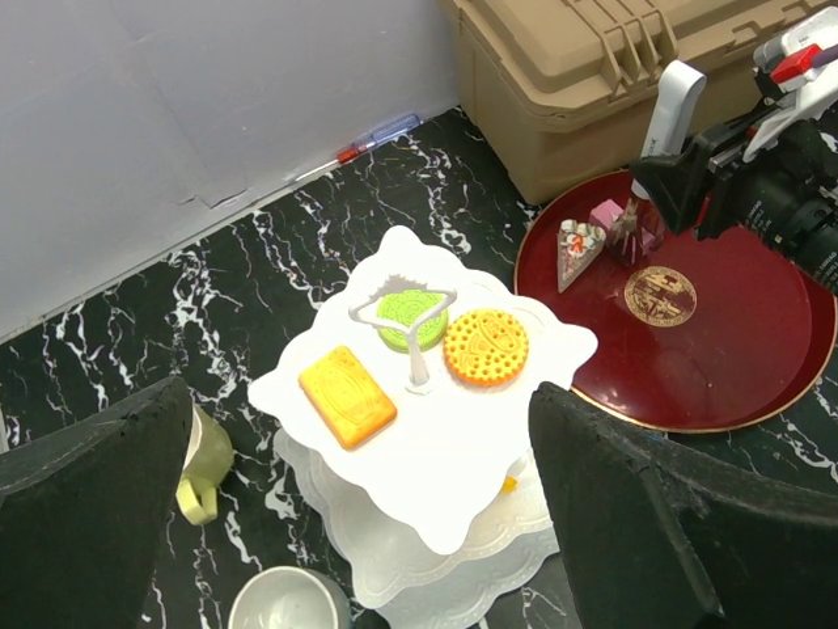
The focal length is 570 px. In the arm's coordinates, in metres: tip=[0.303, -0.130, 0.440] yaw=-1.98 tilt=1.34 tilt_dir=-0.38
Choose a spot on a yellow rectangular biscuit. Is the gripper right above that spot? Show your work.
Yellow rectangular biscuit: pixel (346, 397)
Where the gripper would land: (404, 492)
Gap right in the picture ≈ -0.031 m
Gap up in the picture ≈ 0.053 m
Picture right, in the arm's axes = (cos(yaw), sin(yaw)) = (cos(-1.98), sin(-1.98)) = (-0.398, -0.917)
Picture up, in the arm's axes = (-sin(yaw), cos(yaw)) = (0.917, -0.398)
Move = gap right · picture right + gap up · picture up = -0.031 · (-0.398, -0.917) + 0.053 · (0.917, -0.398) = (0.061, 0.007) m
Goal = tip + move = (0.303, -0.130) + (0.061, 0.007) = (0.364, -0.123) m
Distance to move = √(0.061² + 0.007²) = 0.061 m
Lined up (within 0.02 m)? 0.061 ≥ 0.02, so no
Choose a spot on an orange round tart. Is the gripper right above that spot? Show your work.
Orange round tart: pixel (485, 345)
Where the gripper would land: (404, 492)
Gap right in the picture ≈ 0.048 m
Gap up in the picture ≈ 0.080 m
Picture right, in the arm's axes = (cos(yaw), sin(yaw)) = (cos(-1.98), sin(-1.98)) = (-0.398, -0.917)
Picture up, in the arm's axes = (-sin(yaw), cos(yaw)) = (0.917, -0.398)
Move = gap right · picture right + gap up · picture up = 0.048 · (-0.398, -0.917) + 0.080 · (0.917, -0.398) = (0.054, -0.076) m
Goal = tip + move = (0.303, -0.130) + (0.054, -0.076) = (0.357, -0.206) m
Distance to move = √(0.054² + (-0.076)²) = 0.093 m
Lined up (within 0.02 m)? 0.093 ≥ 0.02, so no
